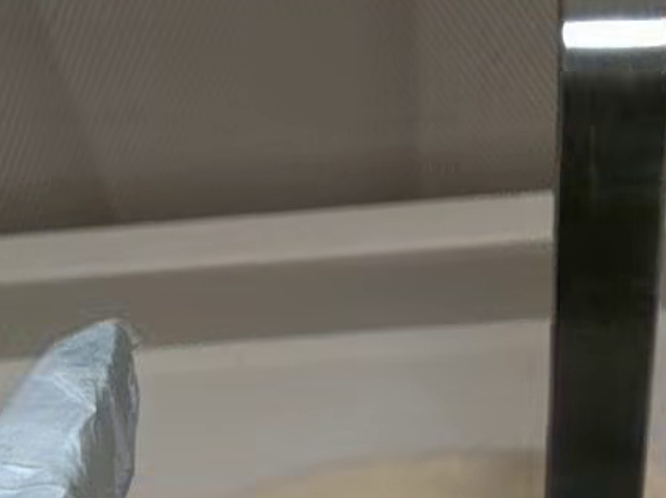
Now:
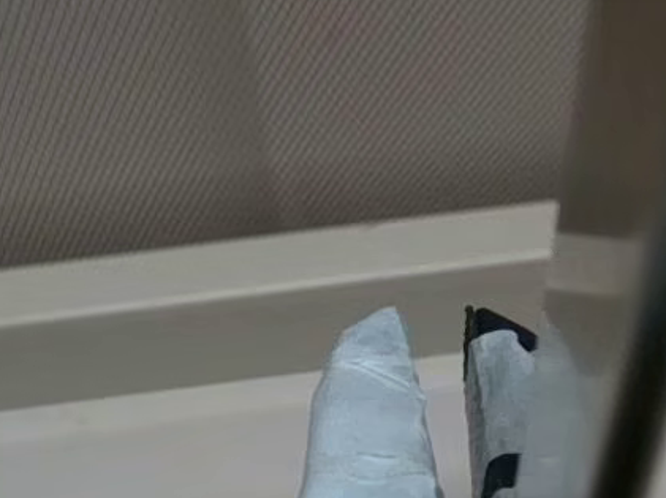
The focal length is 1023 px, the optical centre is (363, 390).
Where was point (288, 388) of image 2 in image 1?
[424, 333]
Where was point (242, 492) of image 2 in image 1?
[384, 416]
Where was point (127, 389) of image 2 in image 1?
[286, 327]
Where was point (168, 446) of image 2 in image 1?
[320, 376]
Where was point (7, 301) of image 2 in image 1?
[197, 241]
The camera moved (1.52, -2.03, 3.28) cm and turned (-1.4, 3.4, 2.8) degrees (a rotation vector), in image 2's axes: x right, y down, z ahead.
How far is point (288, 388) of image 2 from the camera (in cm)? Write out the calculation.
Match in image 1: (424, 333)
Lens distortion: small
With the camera's turn undone = (424, 333) rotated by (1.4, -3.4, -2.8) degrees = (360, 307)
Parallax in y = 307 - 388 = -81 px
Pixels from centre = 307 - 390 = -83 px
Depth = (focal length · move down - pixels from centre · move ahead) / parallax = (1023 · (-2.03) - (-83) · 3.28) / (-81) = (-2076.69 - (-272.24)) / (-81) = -1804.45 / (-81) = 22.3 cm
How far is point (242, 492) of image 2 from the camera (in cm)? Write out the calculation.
Match in image 1: (384, 416)
Lens distortion: small
With the camera's turn undone = (384, 416) rotated by (1.4, -3.4, -2.8) degrees = (324, 391)
Parallax in y = 391 - 492 = -101 px
Pixels from centre = 391 - 390 = 1 px
Depth = (focal length · move down - pixels from centre · move ahead) / parallax = (1023 · (-2.03) - 1 · 3.28) / (-101) = (-2076.69 - 3.28) / (-101) = -2079.97 / (-101) = 20.6 cm
